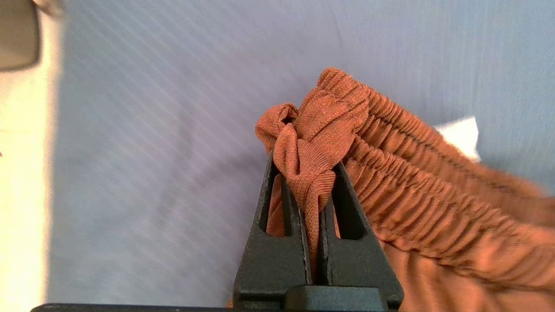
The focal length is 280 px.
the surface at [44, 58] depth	181 mm.
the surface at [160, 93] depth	181 mm.
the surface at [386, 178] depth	149 mm.
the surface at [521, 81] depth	204 mm.
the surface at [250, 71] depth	187 mm.
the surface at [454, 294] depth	152 mm.
